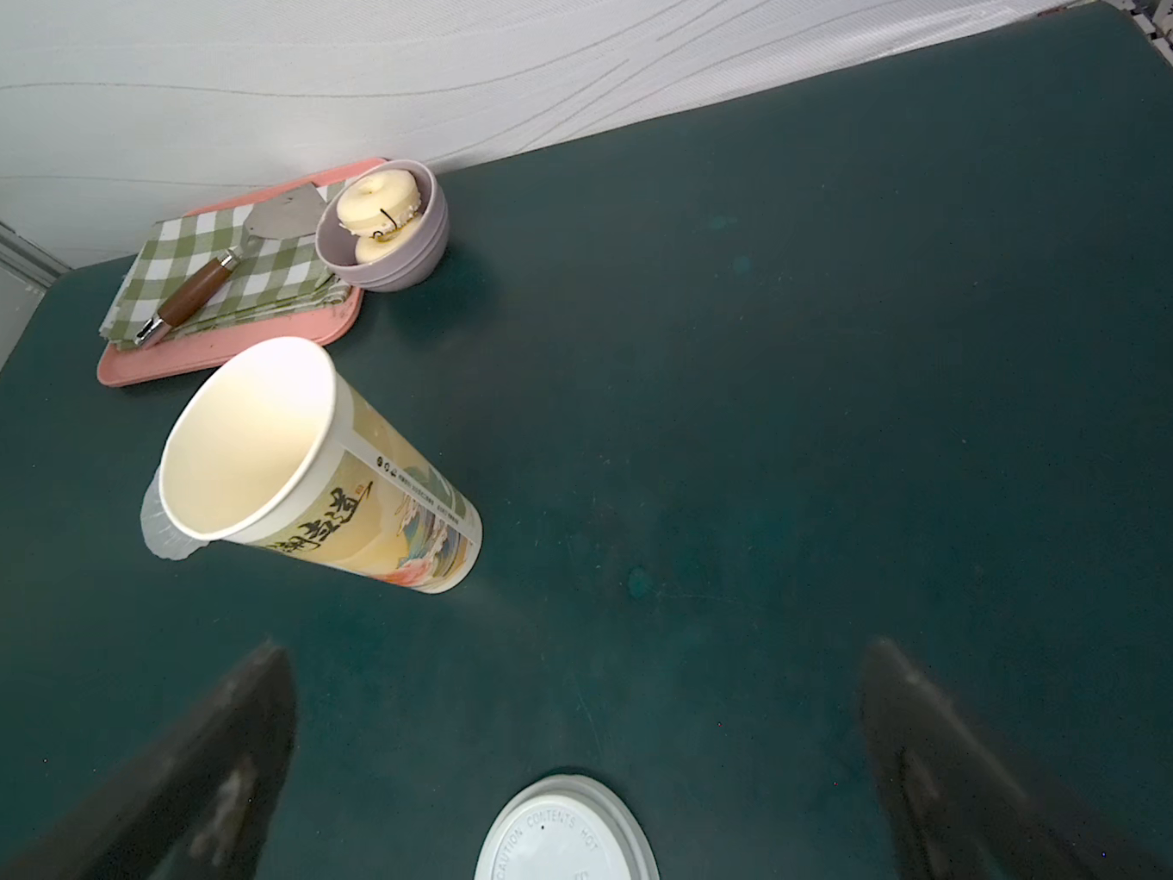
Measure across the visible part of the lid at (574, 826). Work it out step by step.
Real size ≈ 7.3 cm
Opposite edges: (492, 826), (638, 826)
Size in pixels = 638 - 492 = 146 px
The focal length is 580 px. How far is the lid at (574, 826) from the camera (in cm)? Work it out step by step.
Distance = focal length * real size / size in pixels = 580 * 7.3 / 146 = 29.0 cm
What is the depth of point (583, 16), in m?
0.497
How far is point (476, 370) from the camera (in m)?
0.465
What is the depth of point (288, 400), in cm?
27.9
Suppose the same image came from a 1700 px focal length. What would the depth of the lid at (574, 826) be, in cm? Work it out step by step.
Distance = focal length * real size / size in pixels = 1700 * 7.3 / 146 = 85.0 cm
